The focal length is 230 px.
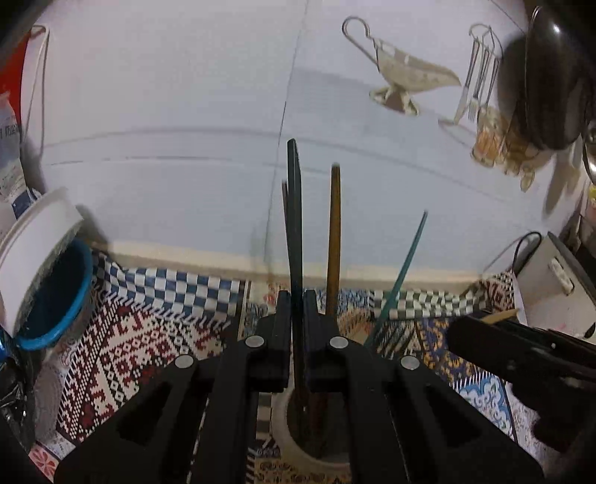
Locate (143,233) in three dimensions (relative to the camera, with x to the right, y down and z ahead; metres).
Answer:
(-0.198, -0.008, 0.244)

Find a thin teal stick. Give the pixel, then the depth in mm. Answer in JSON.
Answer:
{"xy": [400, 276], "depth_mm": 311}

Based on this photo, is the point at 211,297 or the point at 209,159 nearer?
the point at 209,159

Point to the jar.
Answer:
(298, 443)

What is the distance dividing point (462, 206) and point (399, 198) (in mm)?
105

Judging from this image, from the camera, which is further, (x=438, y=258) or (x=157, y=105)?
(x=438, y=258)

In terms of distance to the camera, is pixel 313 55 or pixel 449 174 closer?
pixel 313 55

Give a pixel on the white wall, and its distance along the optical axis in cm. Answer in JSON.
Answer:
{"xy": [168, 130], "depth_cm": 17.4}

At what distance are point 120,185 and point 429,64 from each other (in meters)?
0.35

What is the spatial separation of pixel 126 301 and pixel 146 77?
0.870ft

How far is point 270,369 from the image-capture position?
2.73 inches

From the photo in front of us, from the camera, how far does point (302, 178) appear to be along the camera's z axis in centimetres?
21.8

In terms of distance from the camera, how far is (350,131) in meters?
0.19

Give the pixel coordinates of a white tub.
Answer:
(35,238)

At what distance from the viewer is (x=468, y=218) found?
0.26 m

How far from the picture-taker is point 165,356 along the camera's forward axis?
0.20 m

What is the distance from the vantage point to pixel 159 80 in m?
0.14

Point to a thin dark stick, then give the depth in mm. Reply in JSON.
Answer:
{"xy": [294, 231], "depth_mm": 130}

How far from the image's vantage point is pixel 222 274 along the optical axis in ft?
0.90

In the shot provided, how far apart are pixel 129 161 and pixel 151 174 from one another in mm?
32

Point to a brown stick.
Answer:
[334,238]

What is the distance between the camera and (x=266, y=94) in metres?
0.17

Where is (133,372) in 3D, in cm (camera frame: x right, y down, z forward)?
(-17.9, 14.4, 16.9)
